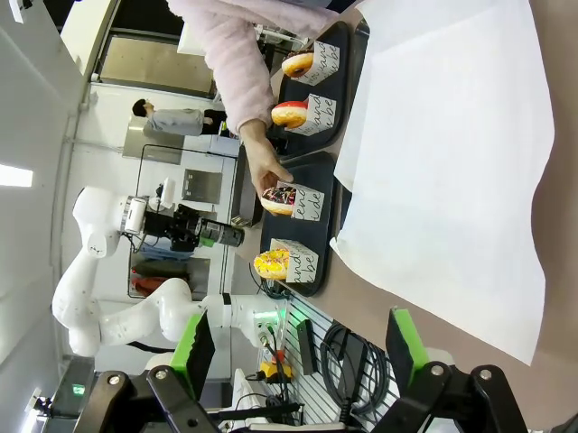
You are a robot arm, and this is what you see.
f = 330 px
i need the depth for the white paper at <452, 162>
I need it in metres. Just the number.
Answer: 0.298
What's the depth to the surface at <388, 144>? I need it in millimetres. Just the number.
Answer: 390
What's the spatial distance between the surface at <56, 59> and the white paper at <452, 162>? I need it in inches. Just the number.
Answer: 122.7
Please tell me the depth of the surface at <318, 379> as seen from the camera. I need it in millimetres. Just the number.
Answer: 743
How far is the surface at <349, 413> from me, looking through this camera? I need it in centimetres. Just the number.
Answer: 61.9
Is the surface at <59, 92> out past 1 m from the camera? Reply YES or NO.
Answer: YES
